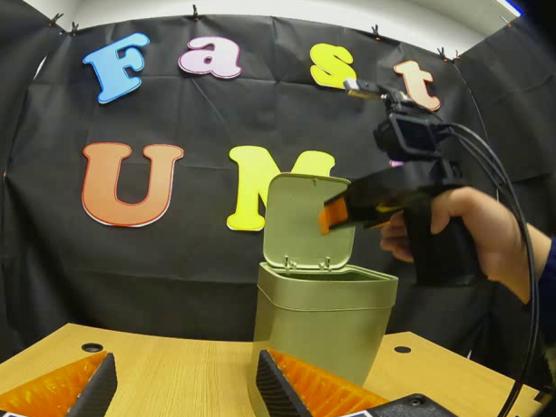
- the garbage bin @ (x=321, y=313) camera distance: 34.3 centimeters
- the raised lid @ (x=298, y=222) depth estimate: 54.2 centimeters
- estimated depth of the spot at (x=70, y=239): 63.6 centimeters
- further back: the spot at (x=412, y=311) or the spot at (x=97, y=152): the spot at (x=412, y=311)
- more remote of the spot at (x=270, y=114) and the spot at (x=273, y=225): the spot at (x=270, y=114)
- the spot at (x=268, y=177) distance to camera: 87.4 centimeters
